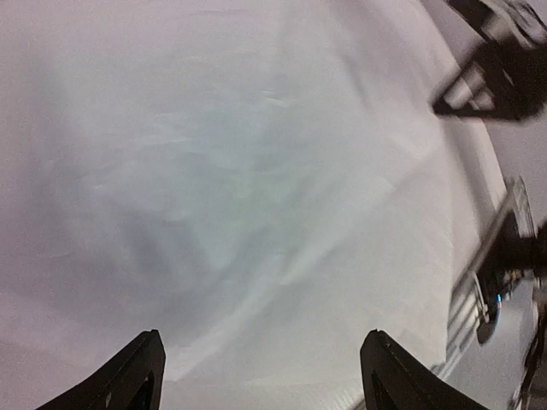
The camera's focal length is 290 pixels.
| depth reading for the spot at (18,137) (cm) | 15.3 |
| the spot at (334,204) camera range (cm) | 25.5 |
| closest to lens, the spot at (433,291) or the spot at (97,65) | spot at (97,65) |
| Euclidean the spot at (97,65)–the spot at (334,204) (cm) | 23.1 |
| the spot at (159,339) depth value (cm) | 9.2 |
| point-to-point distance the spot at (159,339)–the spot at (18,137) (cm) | 17.9 |
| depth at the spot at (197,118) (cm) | 21.1 |
